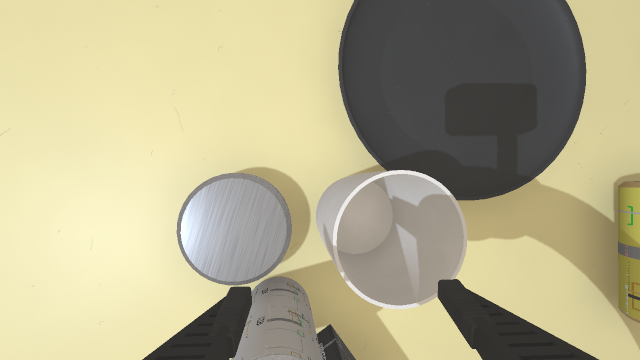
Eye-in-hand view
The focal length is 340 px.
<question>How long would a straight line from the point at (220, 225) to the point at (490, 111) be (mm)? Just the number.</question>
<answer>255</answer>
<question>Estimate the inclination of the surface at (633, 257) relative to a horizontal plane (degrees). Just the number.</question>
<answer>87</answer>
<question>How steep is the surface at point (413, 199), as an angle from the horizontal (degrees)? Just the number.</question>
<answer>89</answer>
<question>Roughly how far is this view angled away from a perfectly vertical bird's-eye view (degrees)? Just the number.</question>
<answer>7</answer>
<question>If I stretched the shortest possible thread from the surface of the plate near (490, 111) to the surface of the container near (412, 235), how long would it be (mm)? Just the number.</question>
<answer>9</answer>
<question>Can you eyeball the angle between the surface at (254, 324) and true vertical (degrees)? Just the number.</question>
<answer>0</answer>
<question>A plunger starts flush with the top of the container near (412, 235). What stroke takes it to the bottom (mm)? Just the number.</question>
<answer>112</answer>
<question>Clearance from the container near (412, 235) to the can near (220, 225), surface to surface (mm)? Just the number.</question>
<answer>20</answer>
